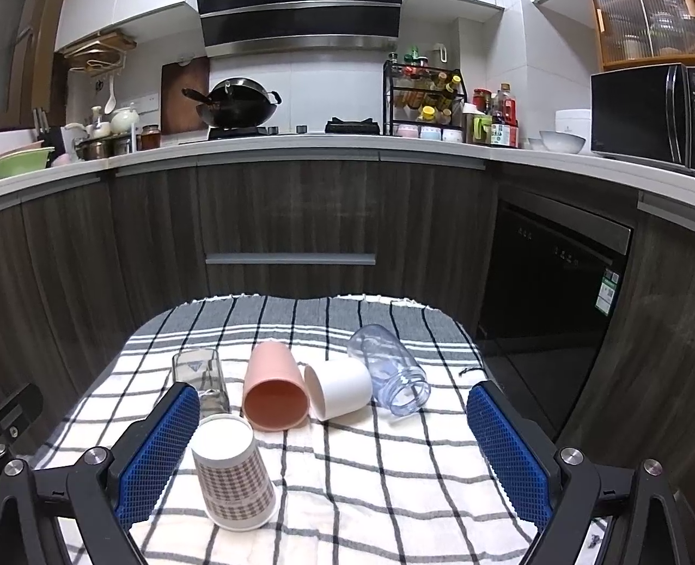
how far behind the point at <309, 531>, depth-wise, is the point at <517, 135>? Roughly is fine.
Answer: Around 755 mm
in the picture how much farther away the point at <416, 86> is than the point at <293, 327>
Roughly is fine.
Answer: Around 662 mm
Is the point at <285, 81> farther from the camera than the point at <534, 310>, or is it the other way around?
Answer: The point at <285, 81>
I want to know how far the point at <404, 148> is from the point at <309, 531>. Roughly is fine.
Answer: Around 987 mm
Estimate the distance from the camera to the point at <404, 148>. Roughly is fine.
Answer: Around 963 mm
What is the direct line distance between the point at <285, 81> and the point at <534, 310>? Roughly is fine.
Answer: Around 1410 mm
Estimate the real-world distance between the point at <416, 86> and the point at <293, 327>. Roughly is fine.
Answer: Around 1196 mm
